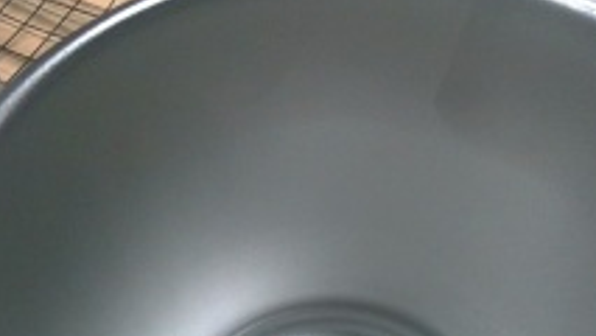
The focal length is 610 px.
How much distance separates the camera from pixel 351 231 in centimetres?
13.6

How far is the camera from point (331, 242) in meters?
0.138

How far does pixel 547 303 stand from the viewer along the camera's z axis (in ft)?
0.374

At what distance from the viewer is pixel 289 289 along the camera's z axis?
14.4cm

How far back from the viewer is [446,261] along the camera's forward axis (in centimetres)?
13.1

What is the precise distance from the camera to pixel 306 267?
0.142 meters

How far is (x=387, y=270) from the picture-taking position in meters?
0.140
